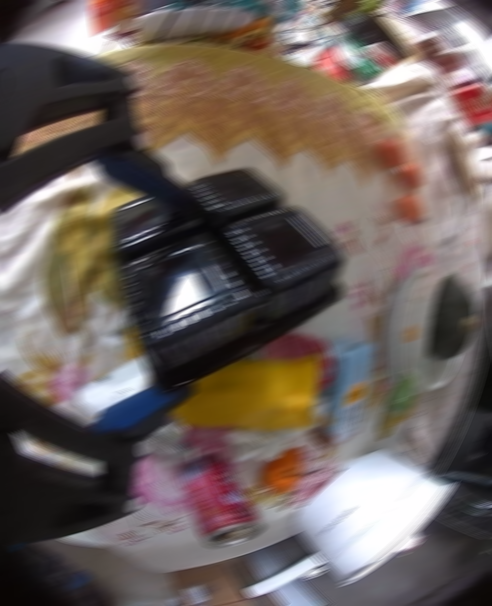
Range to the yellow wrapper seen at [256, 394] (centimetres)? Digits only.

11.5

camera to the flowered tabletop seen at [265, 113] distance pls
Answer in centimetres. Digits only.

17.7

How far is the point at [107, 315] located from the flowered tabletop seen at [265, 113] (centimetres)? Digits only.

22.7

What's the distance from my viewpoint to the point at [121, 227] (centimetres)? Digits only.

11.3

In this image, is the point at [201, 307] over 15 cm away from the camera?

no

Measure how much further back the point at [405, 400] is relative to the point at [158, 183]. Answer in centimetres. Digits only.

10.7

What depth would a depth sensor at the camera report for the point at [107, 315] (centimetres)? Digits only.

14.5

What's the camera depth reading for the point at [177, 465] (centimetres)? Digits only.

16.8

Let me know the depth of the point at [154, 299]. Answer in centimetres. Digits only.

9.1

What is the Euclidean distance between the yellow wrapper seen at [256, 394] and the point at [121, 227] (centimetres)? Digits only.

11.9

